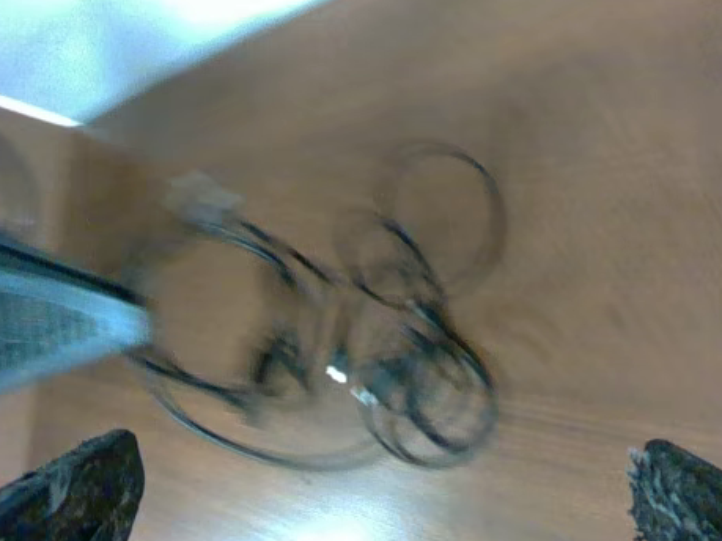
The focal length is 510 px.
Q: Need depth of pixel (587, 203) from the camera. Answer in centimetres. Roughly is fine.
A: Pixel (587, 203) lies at roughly 32 centimetres from the camera.
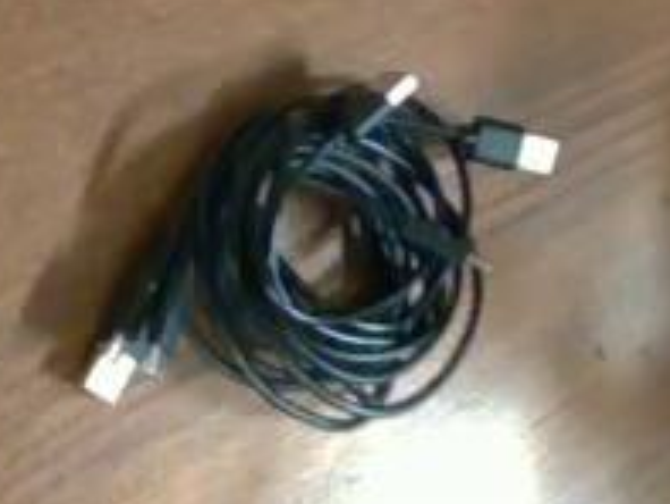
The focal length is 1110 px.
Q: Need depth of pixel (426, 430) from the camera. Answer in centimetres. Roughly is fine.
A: Pixel (426, 430) lies at roughly 37 centimetres from the camera.
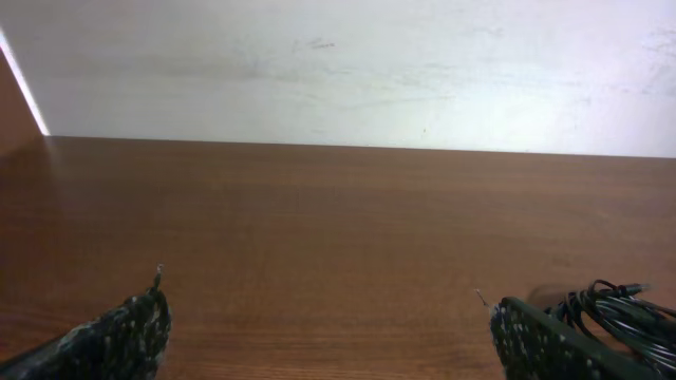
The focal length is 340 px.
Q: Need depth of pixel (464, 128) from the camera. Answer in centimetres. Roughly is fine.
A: Pixel (464, 128) lies at roughly 61 centimetres from the camera.
